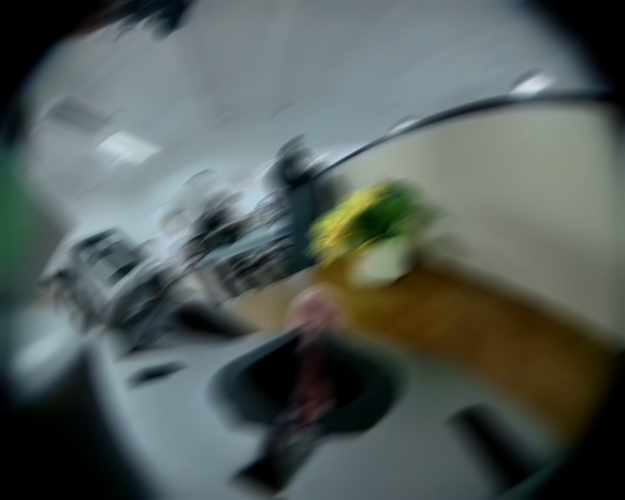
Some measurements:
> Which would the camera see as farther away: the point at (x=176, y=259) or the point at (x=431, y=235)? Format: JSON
{"result": "point at (x=176, y=259)"}
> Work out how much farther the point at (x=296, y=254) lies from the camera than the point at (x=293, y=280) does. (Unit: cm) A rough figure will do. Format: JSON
{"result_cm": 38}
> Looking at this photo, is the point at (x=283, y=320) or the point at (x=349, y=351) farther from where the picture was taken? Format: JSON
{"result": "point at (x=283, y=320)"}
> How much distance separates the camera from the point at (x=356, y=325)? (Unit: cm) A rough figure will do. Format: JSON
{"result_cm": 20}
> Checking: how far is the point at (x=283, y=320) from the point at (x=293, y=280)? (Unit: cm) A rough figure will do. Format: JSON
{"result_cm": 13}
